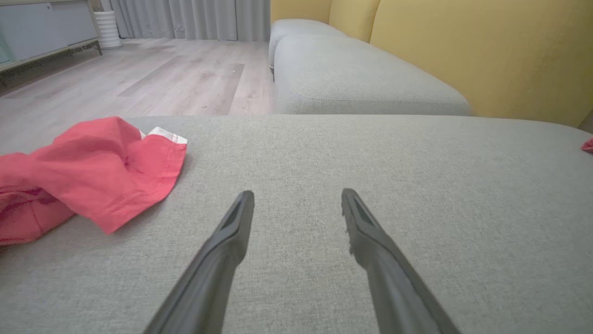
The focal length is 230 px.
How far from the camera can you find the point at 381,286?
0.07m

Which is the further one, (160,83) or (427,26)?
(160,83)

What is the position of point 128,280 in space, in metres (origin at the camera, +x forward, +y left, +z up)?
(0.157, 0.120, -0.074)

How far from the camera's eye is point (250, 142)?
1.000ft

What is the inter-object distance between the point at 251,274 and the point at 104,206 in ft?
0.43

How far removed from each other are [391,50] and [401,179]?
122.9 centimetres

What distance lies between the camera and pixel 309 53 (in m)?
0.90

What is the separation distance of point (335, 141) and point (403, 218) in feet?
0.47

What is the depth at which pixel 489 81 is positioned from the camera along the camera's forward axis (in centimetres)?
64.6

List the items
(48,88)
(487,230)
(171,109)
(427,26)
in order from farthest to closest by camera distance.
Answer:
(48,88)
(171,109)
(427,26)
(487,230)

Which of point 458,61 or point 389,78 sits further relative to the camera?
point 458,61

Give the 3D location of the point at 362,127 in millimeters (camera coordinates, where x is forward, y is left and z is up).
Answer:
(358, -105, 78)

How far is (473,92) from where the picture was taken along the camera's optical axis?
0.70 metres

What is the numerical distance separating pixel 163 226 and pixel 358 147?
0.788 feet

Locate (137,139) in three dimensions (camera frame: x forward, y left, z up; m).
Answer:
(0.274, 0.196, 0.046)

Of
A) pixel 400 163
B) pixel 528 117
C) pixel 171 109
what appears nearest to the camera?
pixel 400 163

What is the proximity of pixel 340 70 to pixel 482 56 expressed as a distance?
0.44m

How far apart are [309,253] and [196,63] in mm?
2438

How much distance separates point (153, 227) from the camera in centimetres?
19.2

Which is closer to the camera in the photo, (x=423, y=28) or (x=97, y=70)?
(x=423, y=28)

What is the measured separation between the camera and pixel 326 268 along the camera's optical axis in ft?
0.56

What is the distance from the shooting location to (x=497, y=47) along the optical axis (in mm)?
619

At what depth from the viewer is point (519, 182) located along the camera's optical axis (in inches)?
10.17
